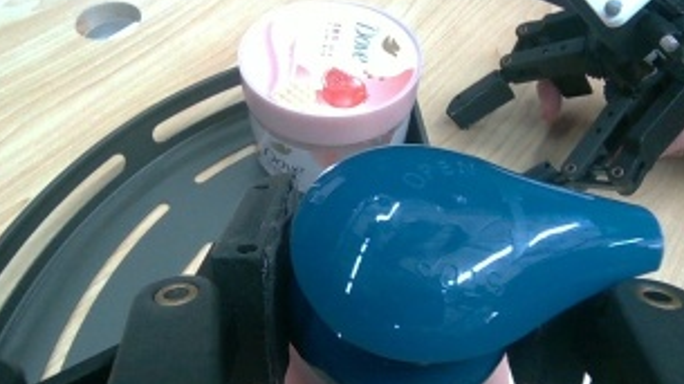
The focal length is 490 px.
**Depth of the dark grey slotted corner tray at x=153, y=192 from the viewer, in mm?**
Approximately 284 mm

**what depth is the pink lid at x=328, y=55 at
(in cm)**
Approximately 25.2 cm

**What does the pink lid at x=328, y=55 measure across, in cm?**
Approximately 8.9 cm

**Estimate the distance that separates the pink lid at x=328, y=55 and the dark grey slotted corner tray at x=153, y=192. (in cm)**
Approximately 12.9 cm

